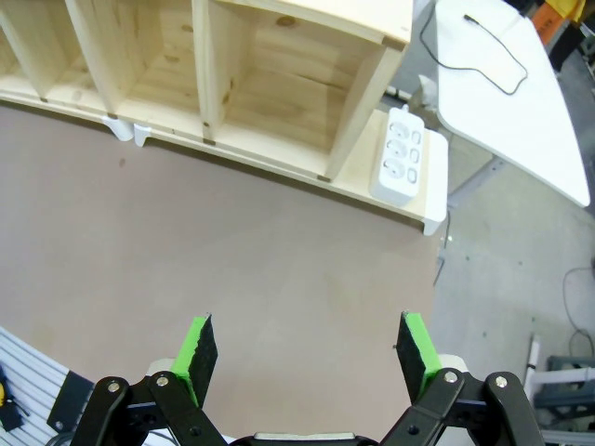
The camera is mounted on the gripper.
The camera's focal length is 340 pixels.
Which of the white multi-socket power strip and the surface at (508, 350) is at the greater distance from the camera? the surface at (508, 350)
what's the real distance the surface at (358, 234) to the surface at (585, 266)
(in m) 2.353 metres
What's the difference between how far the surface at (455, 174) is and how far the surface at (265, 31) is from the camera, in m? 1.294 metres
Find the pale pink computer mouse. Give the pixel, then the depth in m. no pale pink computer mouse in view
